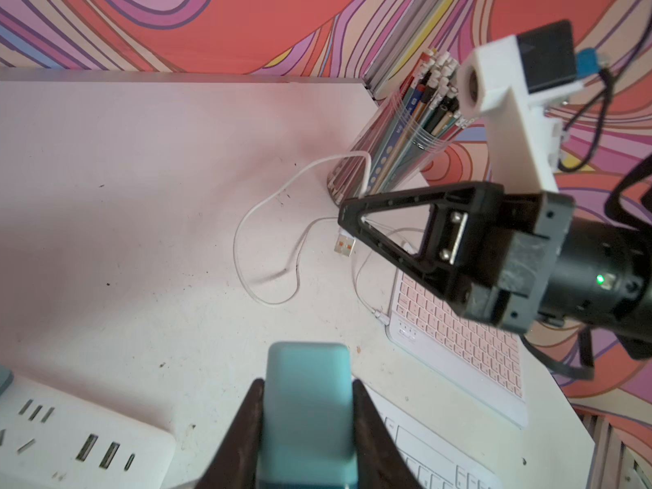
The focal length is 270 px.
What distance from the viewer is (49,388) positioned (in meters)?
0.159

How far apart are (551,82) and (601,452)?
0.576 metres

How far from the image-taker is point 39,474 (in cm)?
14.5

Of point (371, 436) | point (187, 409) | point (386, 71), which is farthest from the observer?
point (386, 71)

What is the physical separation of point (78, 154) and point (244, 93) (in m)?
0.226

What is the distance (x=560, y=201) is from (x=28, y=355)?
13.25 inches

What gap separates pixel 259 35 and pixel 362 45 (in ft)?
0.750

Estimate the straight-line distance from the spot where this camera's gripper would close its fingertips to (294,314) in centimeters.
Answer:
19.9

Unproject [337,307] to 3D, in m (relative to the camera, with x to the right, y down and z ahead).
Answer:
(0.012, 0.069, 0.323)

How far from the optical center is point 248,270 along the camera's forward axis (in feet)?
0.934

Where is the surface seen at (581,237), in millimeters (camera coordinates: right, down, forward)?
(141, -4, 164)

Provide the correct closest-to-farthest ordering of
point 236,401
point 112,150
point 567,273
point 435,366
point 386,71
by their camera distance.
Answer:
point 567,273 < point 236,401 < point 112,150 < point 435,366 < point 386,71

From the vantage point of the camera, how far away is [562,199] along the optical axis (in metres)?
0.141

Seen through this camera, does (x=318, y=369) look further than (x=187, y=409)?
No

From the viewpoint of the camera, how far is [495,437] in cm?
36.7

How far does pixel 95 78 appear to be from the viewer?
0.295 metres

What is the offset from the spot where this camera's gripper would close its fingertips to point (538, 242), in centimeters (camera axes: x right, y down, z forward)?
(11.3, -5.0, 4.9)

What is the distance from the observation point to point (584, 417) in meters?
0.527

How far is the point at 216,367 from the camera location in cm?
23.4

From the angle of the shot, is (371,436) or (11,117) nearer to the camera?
(371,436)

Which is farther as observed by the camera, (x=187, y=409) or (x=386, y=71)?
(x=386, y=71)

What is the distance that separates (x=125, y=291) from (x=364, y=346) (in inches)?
9.80

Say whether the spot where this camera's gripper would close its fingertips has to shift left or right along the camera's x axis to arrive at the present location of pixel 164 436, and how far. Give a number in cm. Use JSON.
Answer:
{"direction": "left", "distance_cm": 10.4}

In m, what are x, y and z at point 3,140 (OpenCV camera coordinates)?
(-0.286, -0.086, 0.215)

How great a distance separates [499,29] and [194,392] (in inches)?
24.75

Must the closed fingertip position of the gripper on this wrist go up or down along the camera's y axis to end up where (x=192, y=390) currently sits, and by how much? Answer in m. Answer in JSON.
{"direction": "down", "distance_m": 0.064}

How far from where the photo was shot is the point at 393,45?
564 millimetres
